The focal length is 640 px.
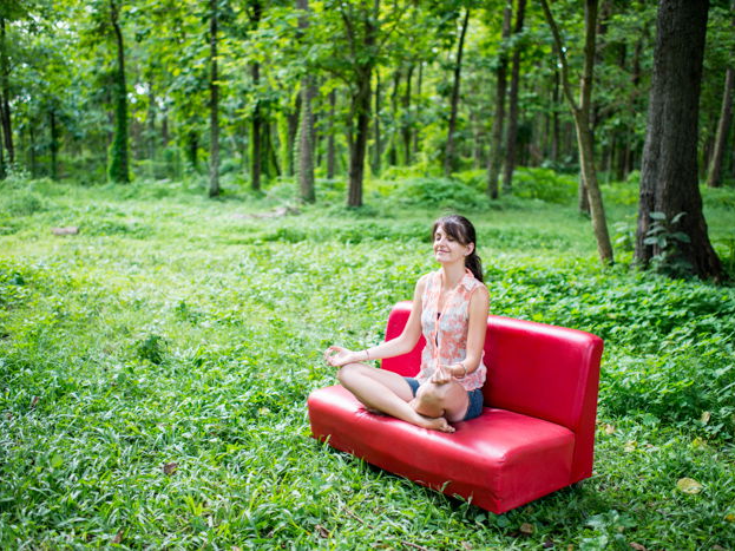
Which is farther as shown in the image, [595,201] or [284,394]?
[595,201]

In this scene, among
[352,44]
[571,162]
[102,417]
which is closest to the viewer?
[102,417]

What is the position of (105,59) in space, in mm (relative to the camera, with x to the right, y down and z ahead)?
(-9476, -7811, 23227)

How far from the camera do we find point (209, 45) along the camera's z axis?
1661 centimetres

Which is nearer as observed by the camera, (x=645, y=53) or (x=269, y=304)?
(x=269, y=304)

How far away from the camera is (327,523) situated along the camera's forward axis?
3.28 m

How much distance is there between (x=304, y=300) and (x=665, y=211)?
4.43m

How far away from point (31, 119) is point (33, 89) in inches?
290

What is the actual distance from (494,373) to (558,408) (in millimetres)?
465

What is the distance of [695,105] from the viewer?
759cm

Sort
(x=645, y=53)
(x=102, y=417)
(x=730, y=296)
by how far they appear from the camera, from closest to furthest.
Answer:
(x=102, y=417) < (x=730, y=296) < (x=645, y=53)

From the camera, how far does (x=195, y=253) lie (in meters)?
10.6

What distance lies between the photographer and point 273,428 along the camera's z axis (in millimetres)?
4286

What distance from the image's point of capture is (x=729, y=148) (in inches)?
1430

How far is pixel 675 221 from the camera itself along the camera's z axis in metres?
7.45

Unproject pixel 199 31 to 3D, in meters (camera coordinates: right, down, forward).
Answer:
(-4.88, -7.12, 18.71)

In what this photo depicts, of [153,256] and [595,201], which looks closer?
[595,201]

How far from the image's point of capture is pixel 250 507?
332 centimetres

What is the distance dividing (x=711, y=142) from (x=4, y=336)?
106ft

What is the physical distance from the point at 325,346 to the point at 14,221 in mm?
8975

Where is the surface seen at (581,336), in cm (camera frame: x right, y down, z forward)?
(118, 34, 355)

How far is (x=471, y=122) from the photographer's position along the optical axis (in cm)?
3275

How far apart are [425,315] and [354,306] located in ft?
11.8
